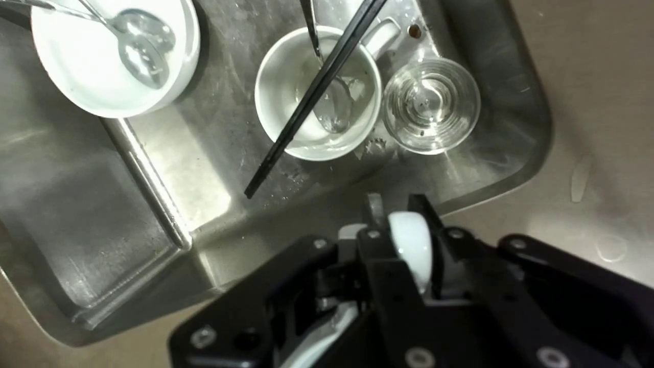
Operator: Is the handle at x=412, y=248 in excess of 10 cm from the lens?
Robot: Yes.
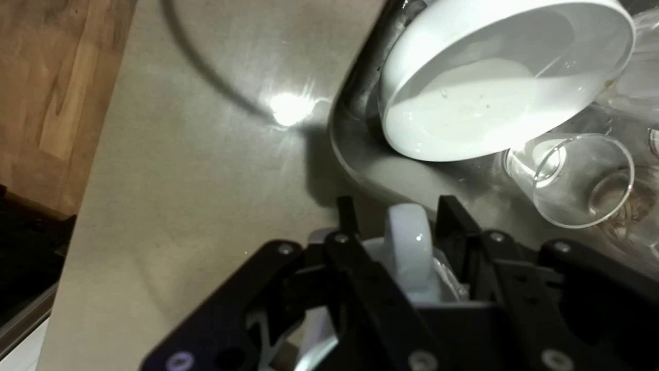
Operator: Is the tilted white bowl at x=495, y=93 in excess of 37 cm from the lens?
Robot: No.
